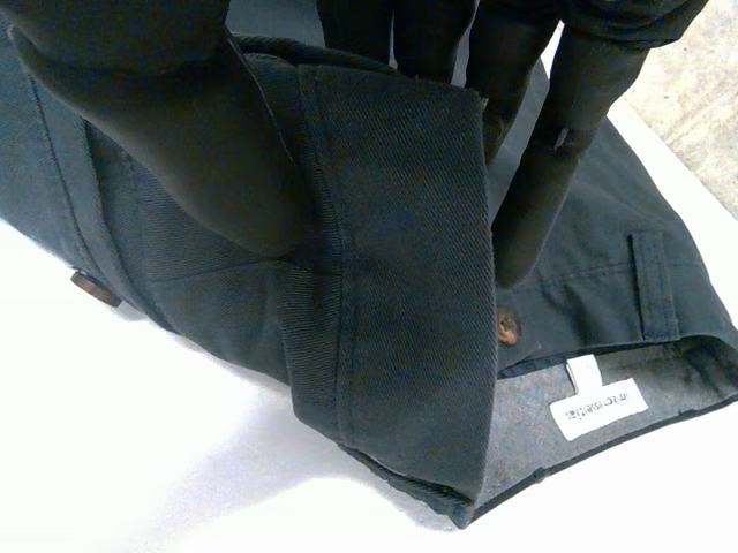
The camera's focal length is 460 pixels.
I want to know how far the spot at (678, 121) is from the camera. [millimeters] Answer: About 603 mm.
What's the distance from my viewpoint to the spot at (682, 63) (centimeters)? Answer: About 59.1 cm.
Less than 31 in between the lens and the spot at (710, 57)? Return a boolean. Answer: True
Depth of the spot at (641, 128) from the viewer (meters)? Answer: About 0.612 m.
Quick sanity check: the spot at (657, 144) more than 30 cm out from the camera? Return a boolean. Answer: True
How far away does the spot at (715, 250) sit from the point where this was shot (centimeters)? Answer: About 49.2 cm.
